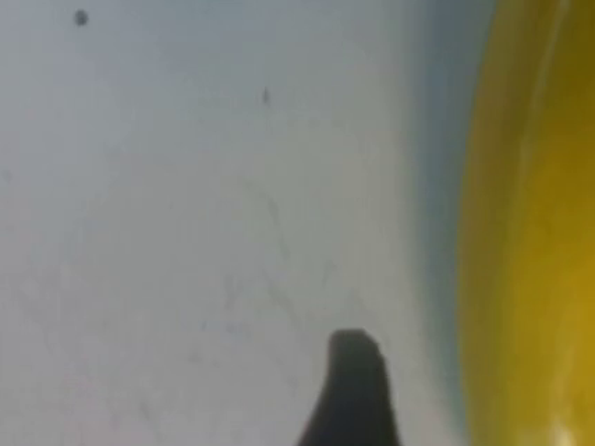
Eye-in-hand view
Prompt: Now find how far the surface at [360, 43] is from the surface at [130, 264].
Response: Approx. 7.1cm

Prompt: Which is further into the scene, the surface at [112, 372] or the surface at [506, 31]?
Response: The surface at [112, 372]

Prompt: distance from camera to the surface at [393, 73]?
Response: Approx. 18.3cm

Prompt: For this image, determine the depth of the surface at [130, 264].
Response: Approx. 18.9cm

Prompt: Give me the depth of the surface at [544, 268].
Response: Approx. 15.2cm

Prompt: Tell me if the surface at [360, 43] is nearer to the camera than 12cm.
Response: No

Prompt: If you measured straight from the surface at [112, 372] to the surface at [393, 73] with a ruler, what would you get?
Response: Approx. 9.2cm

